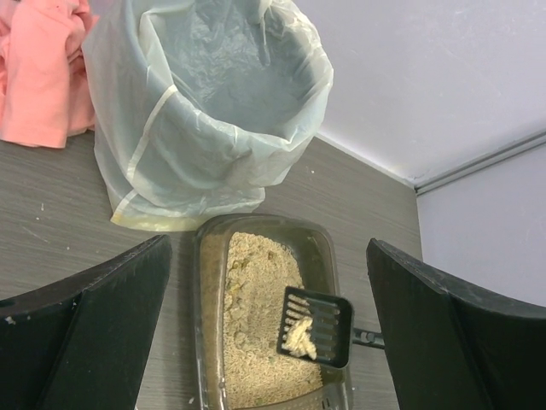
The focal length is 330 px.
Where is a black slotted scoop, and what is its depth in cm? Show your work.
Position in the image: (333, 333)
Endpoints: (325, 364), (339, 297)
Span in pixels = √((339 − 325)² + (364 − 297)²) = 68 px
Real span ≈ 9.7 cm
Depth = focal length × real span ÷ span in pixels = 330 × 9.7 ÷ 68 = 47.1 cm
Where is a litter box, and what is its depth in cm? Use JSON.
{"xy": [308, 241], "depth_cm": 62.8}
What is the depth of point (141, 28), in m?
0.31
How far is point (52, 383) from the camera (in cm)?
7.0
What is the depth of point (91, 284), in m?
0.09
